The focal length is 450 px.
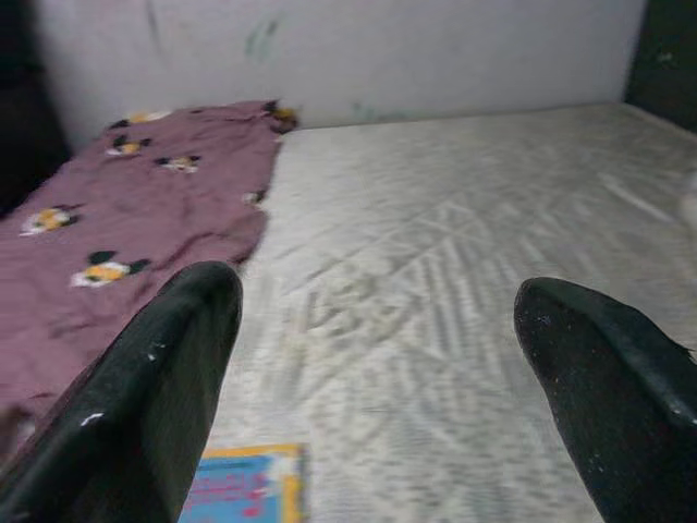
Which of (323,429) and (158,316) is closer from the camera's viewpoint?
(158,316)

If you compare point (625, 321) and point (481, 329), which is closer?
point (625, 321)

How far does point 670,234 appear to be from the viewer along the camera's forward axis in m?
0.759

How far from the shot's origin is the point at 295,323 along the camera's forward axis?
0.645 m

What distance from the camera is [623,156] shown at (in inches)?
40.56

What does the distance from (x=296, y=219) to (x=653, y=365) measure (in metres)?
0.860

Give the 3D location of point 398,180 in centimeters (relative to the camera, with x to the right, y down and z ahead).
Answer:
(10.9, -18.7, 101.6)

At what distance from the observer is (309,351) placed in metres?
0.597

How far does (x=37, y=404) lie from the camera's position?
16.39 inches

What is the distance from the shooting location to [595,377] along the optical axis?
0.234ft

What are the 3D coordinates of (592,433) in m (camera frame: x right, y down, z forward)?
(0.040, 0.028, 0.073)

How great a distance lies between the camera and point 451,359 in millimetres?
563

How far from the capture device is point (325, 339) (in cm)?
61.2

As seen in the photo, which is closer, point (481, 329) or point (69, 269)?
point (481, 329)

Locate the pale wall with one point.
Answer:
(435, 55)

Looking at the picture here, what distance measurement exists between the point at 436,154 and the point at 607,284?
58.9cm

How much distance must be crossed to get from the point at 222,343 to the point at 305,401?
463 millimetres

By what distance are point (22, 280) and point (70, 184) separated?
392 millimetres
